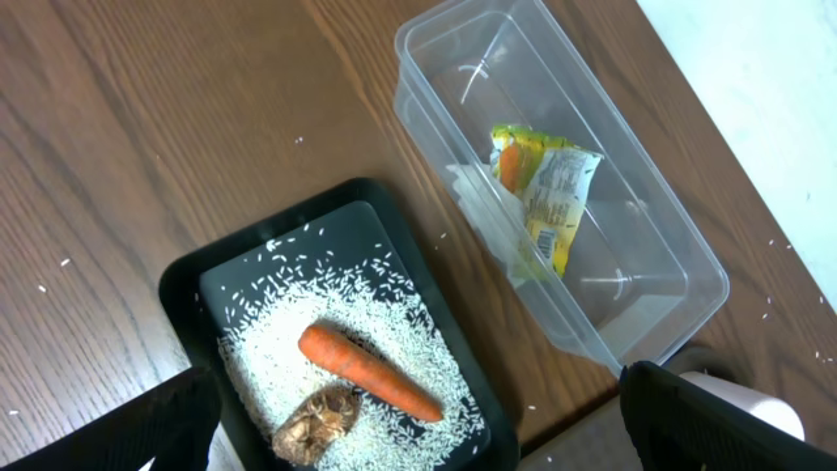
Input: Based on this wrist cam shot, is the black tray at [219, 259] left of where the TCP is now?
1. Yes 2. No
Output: 1. Yes
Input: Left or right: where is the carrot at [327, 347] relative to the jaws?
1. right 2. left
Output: 2. left
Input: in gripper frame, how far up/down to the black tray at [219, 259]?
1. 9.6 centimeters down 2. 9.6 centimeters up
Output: 1. 9.6 centimeters down
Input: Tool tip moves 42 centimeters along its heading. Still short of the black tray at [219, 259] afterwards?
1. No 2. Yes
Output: 1. No
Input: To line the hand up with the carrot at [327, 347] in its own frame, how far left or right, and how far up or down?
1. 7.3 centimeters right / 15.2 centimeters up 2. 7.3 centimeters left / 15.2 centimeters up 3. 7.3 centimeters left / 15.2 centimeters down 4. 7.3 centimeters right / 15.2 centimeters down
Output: 3. 7.3 centimeters left / 15.2 centimeters down
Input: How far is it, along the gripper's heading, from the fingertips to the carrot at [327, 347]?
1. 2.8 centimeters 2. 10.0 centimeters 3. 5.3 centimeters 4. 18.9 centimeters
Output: 4. 18.9 centimeters
